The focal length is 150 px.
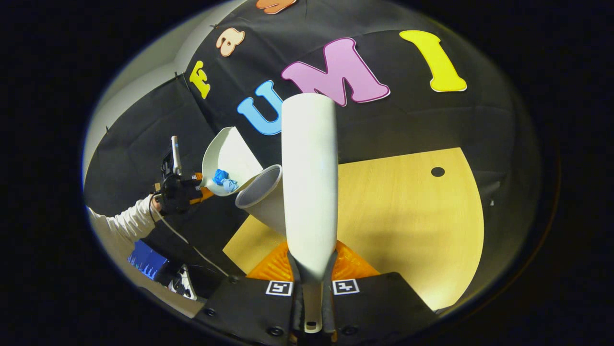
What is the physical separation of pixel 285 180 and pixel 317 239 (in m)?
0.051

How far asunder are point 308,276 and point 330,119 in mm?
139

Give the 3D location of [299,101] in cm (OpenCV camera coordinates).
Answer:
(-0.6, -6.4, 8.3)

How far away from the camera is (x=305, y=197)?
3.58 inches

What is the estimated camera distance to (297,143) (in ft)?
0.287

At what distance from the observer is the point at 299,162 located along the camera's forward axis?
0.291ft

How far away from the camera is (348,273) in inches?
2.98

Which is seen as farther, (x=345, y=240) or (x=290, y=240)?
(x=345, y=240)

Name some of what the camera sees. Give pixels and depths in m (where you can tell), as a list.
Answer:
- desk [407, 216]
- broom [309, 182]: 0.089 m
- garbage bin [261, 194]

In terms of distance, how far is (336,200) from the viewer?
9.8 centimetres

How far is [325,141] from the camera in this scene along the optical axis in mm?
88

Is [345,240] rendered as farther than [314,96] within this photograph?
Yes

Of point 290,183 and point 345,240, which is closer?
point 290,183

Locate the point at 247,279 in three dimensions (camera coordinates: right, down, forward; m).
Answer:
(-0.035, 0.064, 0.060)

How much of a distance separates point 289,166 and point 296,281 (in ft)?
0.275

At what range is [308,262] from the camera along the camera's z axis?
0.097 metres

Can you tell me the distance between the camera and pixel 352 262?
0.089m
